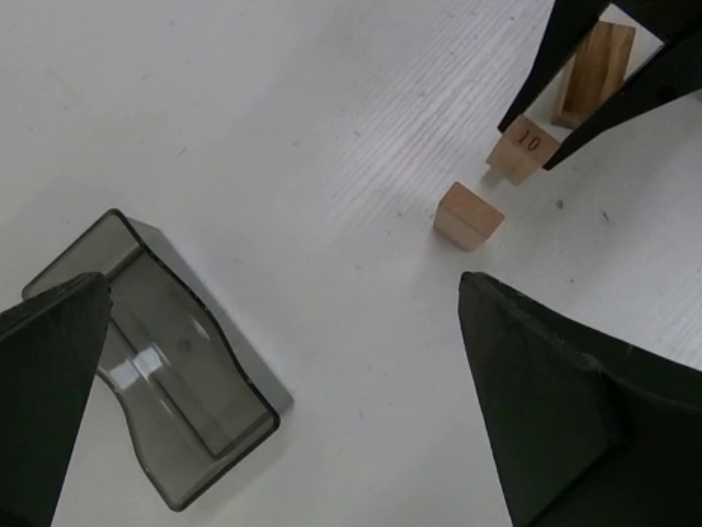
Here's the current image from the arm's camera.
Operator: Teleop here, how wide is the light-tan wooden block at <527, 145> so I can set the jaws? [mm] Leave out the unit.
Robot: 24
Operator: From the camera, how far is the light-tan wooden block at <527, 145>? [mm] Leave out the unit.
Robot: 286
